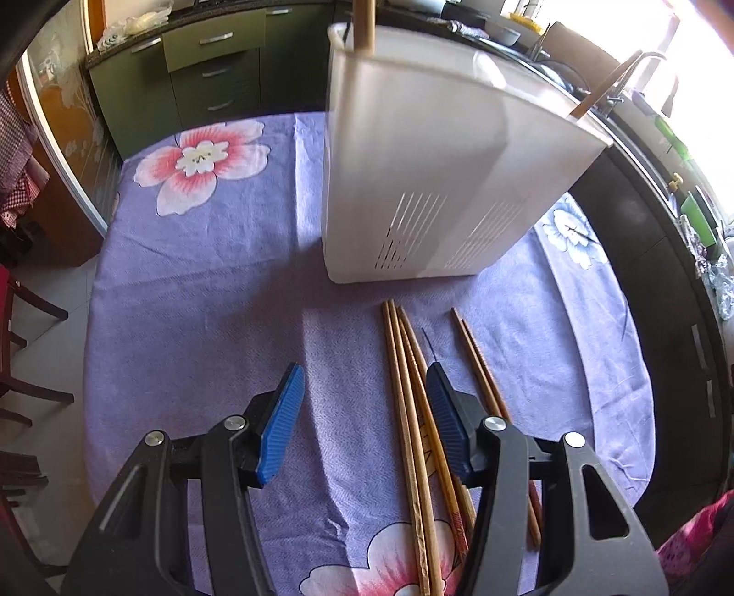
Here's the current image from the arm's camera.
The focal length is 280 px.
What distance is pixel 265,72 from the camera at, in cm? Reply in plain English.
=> The depth of pixel 265,72 is 106.9 centimetres.
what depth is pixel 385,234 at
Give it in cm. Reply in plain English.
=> Pixel 385,234 sits 14.9 centimetres from the camera.
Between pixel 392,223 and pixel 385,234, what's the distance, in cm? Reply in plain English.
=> Straight-line distance, pixel 392,223 to pixel 385,234: 1.0 centimetres.
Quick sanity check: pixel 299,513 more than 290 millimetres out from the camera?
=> no
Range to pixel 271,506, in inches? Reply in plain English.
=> The camera sees pixel 271,506 at a depth of 5.2 inches.
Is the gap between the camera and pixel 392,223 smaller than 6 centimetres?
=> no
